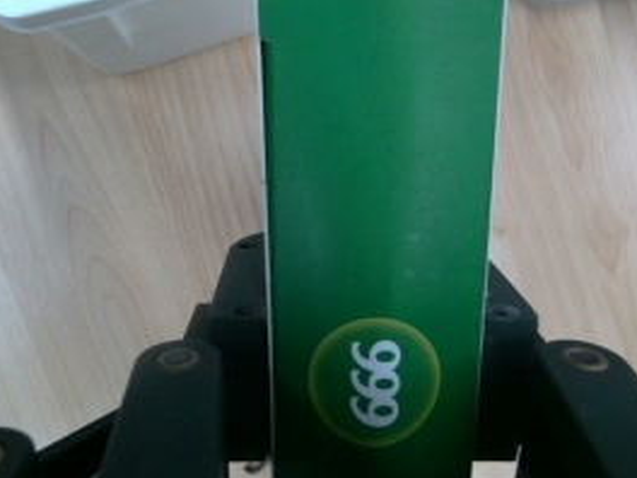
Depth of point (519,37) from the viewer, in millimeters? 301 millimeters
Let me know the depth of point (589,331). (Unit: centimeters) 32.4 centimeters
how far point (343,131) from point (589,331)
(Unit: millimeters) 315 millimeters
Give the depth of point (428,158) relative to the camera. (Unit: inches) 2.6 inches
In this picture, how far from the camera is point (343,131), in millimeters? 64 millimeters
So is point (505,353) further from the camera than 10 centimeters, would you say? No
